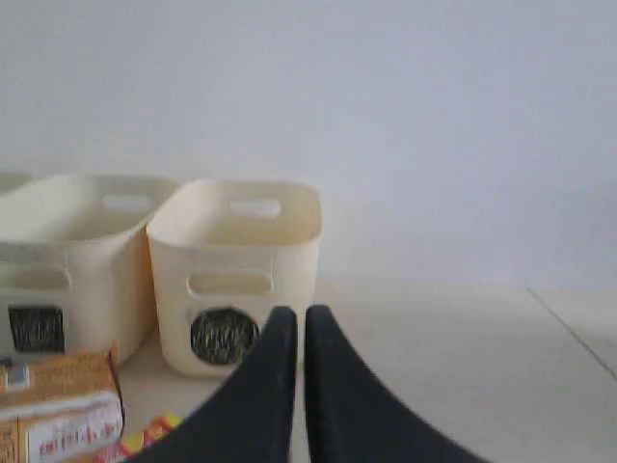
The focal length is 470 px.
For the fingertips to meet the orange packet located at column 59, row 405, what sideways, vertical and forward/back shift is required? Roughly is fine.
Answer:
I'd say 18 cm left, 19 cm down and 19 cm forward.
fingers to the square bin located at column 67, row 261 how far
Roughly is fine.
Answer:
Something like 37 cm.
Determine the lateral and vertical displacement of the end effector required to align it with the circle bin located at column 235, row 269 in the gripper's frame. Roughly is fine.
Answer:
The sideways and vertical offset from the gripper's axis to the circle bin located at column 235, row 269 is 6 cm left and 13 cm down.
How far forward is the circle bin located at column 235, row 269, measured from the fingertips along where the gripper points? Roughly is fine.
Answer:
29 cm forward.
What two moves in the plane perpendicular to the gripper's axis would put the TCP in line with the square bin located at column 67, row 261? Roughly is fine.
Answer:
In the tool frame, pointing the fingers straight at the square bin located at column 67, row 261 calls for a shift of 21 cm left and 12 cm down.
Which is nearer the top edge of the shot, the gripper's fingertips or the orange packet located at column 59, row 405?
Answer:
The gripper's fingertips are closer to the top edge than the orange packet located at column 59, row 405.
